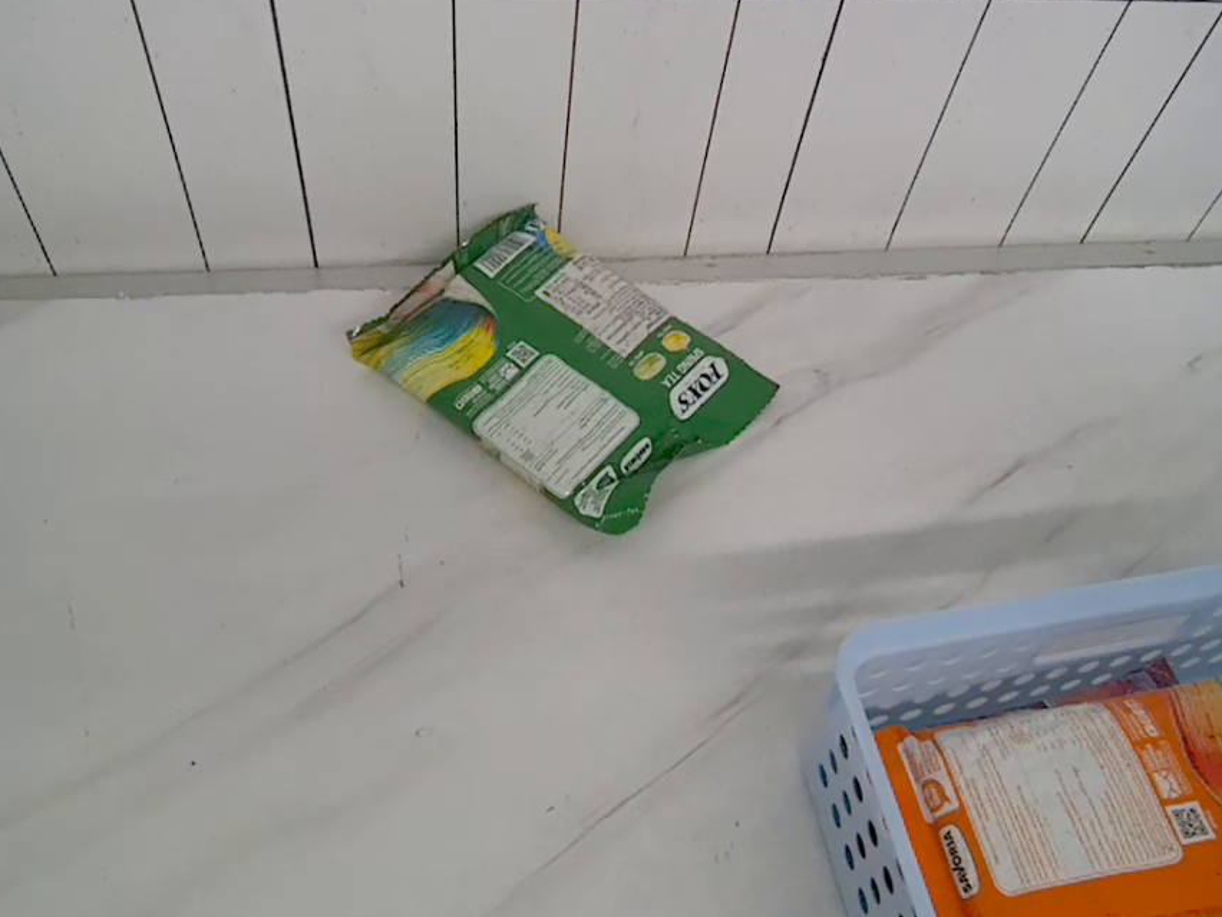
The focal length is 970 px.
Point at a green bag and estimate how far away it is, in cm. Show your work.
Pixel: (522, 337)
Edges: (432, 272), (681, 455)
Span in pixels = sqrt((681 - 432)^2 + (455 - 272)^2) = 309 px
Physical span ≈ 15.6 cm
Distance from the camera = focal length * physical span / span in pixels = 970 * 15.6 / 309 = 49.0 cm
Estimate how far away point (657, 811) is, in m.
0.382
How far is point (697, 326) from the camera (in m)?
0.522
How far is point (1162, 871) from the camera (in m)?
0.346
